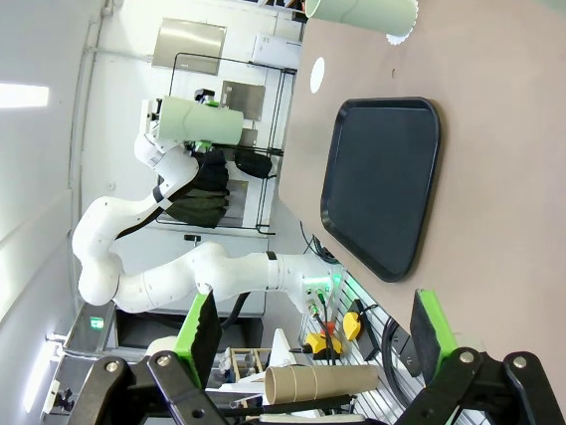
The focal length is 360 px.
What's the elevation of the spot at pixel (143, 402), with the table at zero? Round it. Its height is 0.31 meters.
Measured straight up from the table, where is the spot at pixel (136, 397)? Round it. Its height is 0.32 meters.
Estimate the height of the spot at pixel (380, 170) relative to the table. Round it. It's 0.00 meters up.
